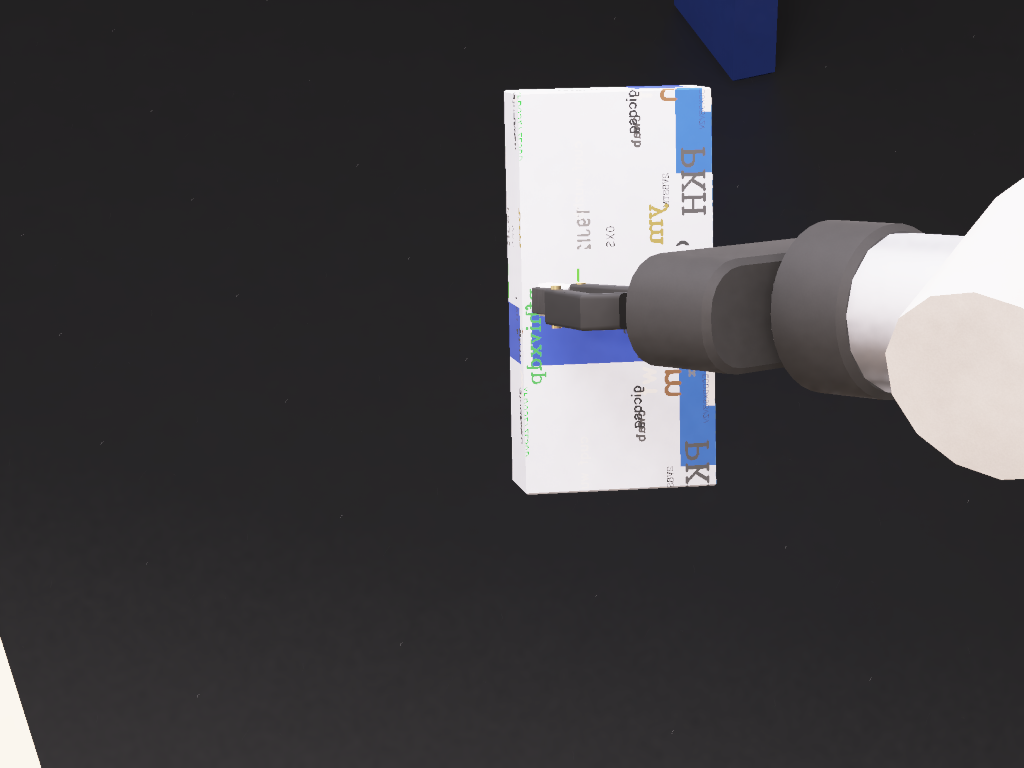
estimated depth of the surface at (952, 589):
2.68 metres
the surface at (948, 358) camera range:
1.15 metres
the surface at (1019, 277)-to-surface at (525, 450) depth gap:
0.21 metres
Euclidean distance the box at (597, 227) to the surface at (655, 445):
0.10 metres
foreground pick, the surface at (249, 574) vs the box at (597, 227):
the box at (597, 227)
